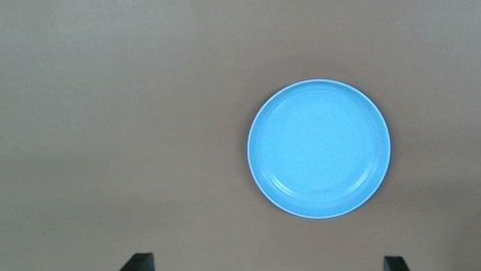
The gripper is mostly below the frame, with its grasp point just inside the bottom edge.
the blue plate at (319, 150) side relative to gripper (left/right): Right
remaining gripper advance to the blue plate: 39.3 cm
